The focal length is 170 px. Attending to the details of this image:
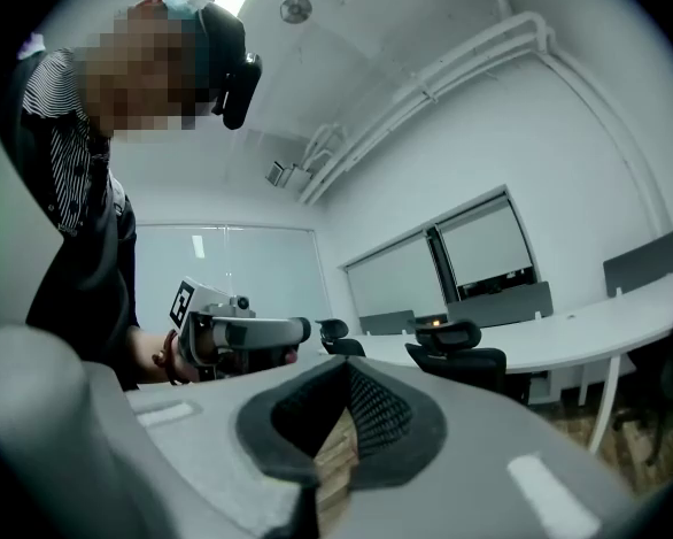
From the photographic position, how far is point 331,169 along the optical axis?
1.903 meters

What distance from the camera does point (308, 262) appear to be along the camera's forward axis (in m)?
2.274

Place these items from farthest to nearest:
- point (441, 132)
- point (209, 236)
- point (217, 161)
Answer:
1. point (217, 161)
2. point (209, 236)
3. point (441, 132)

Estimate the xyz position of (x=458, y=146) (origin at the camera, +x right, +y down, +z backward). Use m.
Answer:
(1.072, -1.105, -1.131)

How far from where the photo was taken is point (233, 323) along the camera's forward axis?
5.99 inches

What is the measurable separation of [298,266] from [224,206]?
3.838 feet

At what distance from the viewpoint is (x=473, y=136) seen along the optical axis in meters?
1.008

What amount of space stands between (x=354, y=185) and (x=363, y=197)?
26.4 centimetres

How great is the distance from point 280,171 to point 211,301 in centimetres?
237.3

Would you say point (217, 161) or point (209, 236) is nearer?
point (209, 236)

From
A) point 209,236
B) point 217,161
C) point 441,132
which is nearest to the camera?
point 441,132

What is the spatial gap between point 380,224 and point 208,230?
192.6 centimetres

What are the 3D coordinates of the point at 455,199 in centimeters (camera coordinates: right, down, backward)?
(101.3, -60.7, -123.2)

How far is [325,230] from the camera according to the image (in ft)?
8.435

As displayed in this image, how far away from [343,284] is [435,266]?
1.310 m

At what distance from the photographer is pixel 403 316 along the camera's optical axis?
1667 millimetres

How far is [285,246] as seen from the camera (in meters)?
2.150

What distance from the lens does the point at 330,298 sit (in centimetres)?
231.4

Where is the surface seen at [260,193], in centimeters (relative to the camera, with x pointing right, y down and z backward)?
(-103.2, -101.1, -212.7)

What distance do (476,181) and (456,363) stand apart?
139.4cm

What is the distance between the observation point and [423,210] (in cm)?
147.9

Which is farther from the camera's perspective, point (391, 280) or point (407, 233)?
point (391, 280)

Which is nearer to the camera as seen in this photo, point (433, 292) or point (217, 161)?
point (433, 292)
